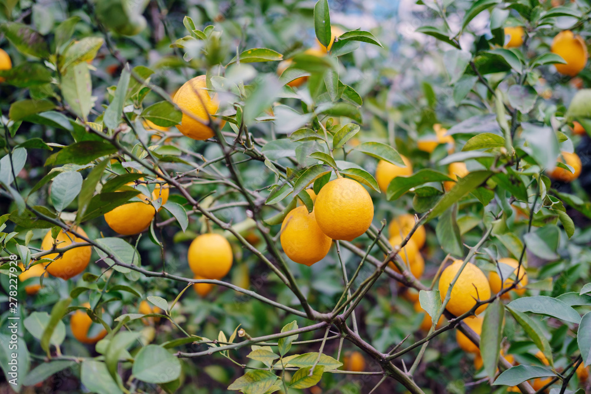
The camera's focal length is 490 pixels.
1. Can you estimate how long the green leaf at [492, 336] is? A rough figure will do.
7 cm
2. Length of the cluster of lemon at [326, 221]? A rough figure will do.
12 cm
3. If you measured the ripe lemon at [196, 108] with a tape, what would you get along its longest side? A rough figure will do.
7 cm
